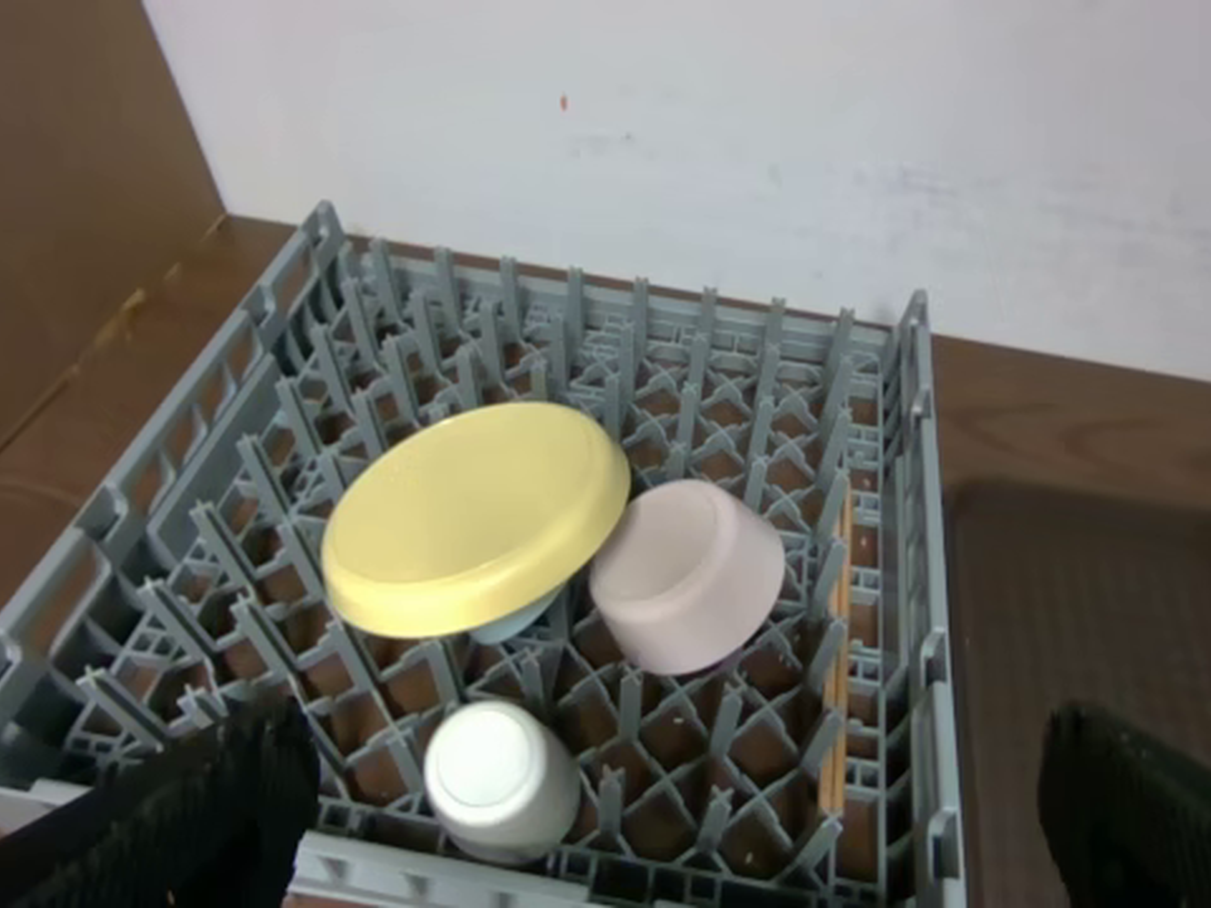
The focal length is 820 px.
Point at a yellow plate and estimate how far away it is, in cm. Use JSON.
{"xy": [473, 518], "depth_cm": 44.1}
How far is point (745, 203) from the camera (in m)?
0.687
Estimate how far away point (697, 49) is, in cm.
60.6
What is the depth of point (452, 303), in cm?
69.2
